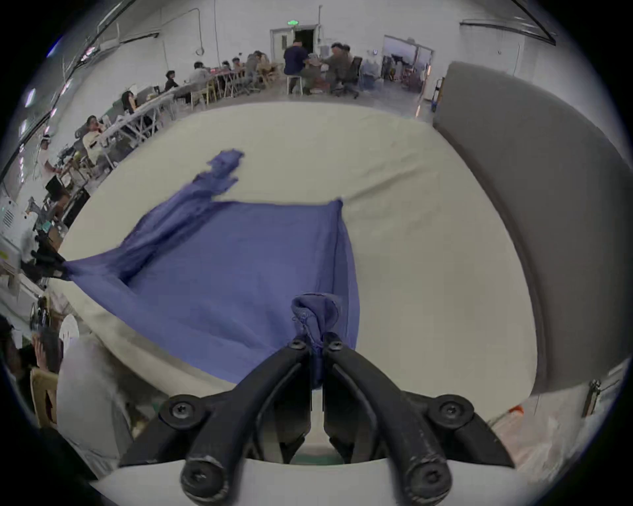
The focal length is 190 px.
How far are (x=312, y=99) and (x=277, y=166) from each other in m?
3.496

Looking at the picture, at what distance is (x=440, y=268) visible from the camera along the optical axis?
12.53 inches

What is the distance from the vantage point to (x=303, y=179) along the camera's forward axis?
450 millimetres

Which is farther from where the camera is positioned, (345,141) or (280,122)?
(280,122)

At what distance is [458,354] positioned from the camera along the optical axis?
0.230 meters

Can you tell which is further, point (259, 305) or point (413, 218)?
point (413, 218)

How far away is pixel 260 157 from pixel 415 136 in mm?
708

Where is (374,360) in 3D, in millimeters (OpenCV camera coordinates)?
(85, 157, 238)

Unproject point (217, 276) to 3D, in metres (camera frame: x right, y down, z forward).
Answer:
(-0.133, 0.031, 0.228)

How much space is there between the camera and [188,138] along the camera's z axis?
677 millimetres

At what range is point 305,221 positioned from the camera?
291 millimetres

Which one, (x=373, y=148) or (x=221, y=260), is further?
(x=373, y=148)

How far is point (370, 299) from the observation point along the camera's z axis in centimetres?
28.8

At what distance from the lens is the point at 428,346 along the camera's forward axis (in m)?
0.244

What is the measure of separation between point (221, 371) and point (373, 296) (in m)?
0.264

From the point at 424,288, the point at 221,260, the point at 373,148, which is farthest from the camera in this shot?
the point at 373,148

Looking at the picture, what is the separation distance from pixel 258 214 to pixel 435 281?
0.345 meters

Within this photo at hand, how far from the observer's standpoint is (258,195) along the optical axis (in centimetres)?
41.3

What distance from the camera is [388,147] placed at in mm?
585

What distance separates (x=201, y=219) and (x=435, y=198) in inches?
23.36

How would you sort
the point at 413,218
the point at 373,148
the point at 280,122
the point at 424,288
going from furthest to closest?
the point at 280,122 → the point at 373,148 → the point at 413,218 → the point at 424,288

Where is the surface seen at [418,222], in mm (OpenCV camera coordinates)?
(231, -71, 382)

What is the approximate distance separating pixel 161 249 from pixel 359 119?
95.5 cm
